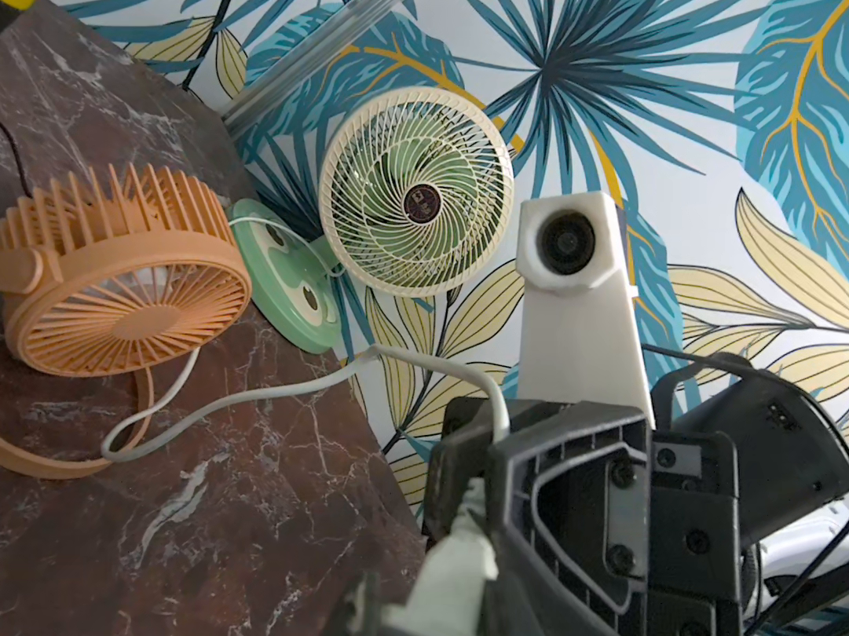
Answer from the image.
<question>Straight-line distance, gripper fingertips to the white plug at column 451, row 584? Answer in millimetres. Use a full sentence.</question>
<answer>The separation between the fingertips and the white plug at column 451, row 584 measures 9 mm.</answer>
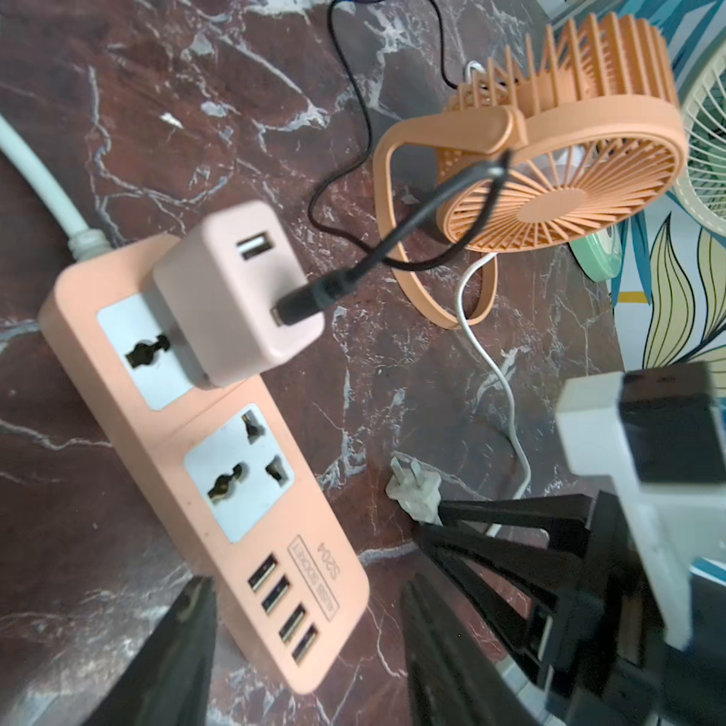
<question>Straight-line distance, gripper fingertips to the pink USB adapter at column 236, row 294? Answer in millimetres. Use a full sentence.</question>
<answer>The separation between the fingertips and the pink USB adapter at column 236, row 294 measures 69 mm.</answer>
